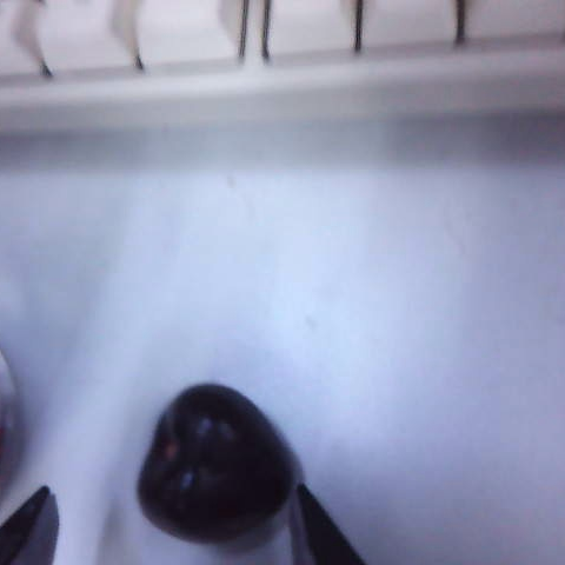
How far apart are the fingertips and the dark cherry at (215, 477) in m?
0.008 m
